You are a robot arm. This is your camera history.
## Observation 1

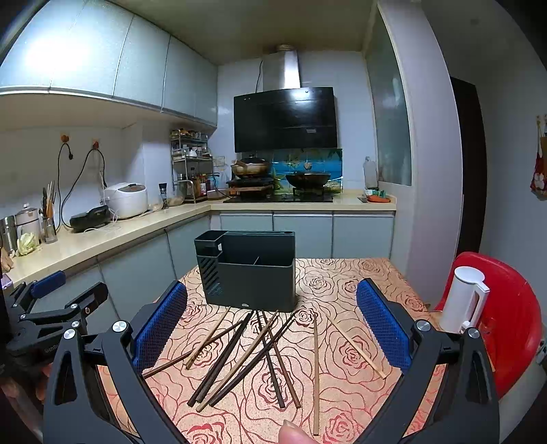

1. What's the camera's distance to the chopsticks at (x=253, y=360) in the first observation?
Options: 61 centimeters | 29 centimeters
29 centimeters
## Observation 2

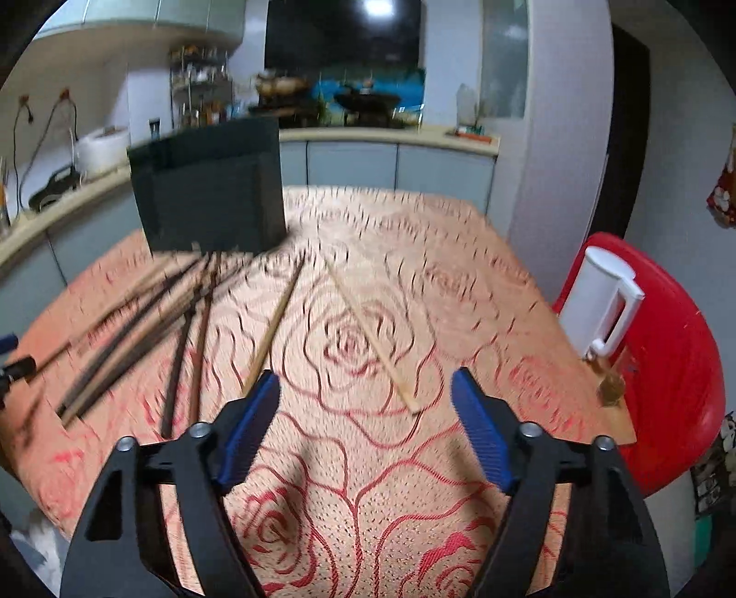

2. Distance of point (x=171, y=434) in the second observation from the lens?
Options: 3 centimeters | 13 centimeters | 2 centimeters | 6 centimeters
13 centimeters
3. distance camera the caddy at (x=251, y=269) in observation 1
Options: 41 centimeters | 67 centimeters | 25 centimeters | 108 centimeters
41 centimeters
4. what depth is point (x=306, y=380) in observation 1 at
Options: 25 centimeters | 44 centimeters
25 centimeters
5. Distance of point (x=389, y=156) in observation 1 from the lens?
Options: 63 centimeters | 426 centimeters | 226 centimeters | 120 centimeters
120 centimeters
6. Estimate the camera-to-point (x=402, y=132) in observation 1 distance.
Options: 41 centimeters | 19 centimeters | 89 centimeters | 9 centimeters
89 centimeters
